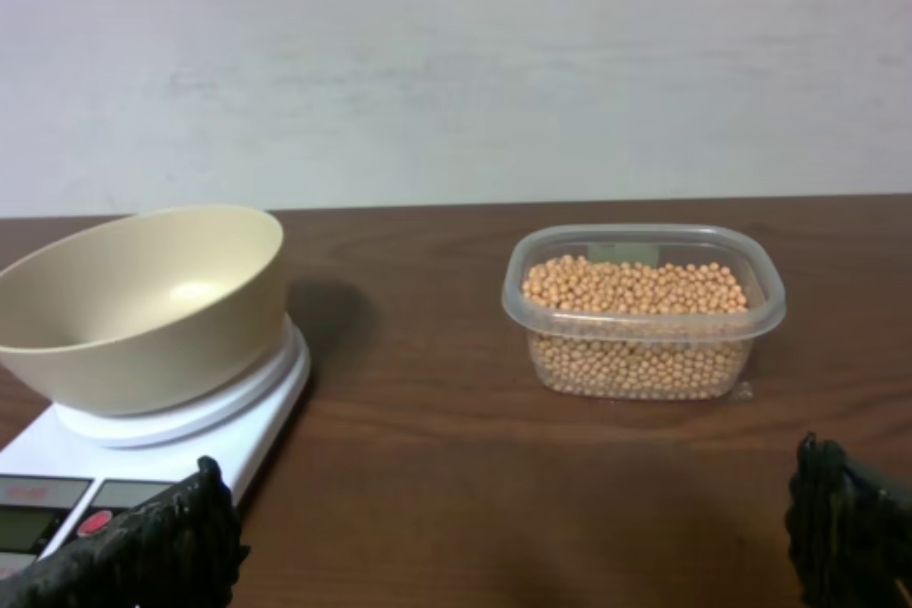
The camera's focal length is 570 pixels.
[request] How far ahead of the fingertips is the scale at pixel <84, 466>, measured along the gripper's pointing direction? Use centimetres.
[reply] 17.0 centimetres from the fingertips.
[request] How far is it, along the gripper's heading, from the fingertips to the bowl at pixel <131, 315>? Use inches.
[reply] About 10.9 inches.
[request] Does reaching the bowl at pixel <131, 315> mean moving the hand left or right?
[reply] Easy: left.
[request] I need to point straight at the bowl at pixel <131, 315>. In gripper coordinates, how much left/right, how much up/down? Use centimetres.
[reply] The in-plane displacement from the gripper axis to the bowl at pixel <131, 315> amounts to 25.7 centimetres to the left and 9.4 centimetres down.
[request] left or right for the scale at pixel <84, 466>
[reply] Looks like left.
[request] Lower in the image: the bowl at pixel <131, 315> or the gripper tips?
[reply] In the image, the gripper tips appear lower than the bowl at pixel <131, 315>.
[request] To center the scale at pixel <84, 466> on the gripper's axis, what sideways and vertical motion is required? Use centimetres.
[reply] You'd move 22.9 centimetres to the left and 13.5 centimetres down.
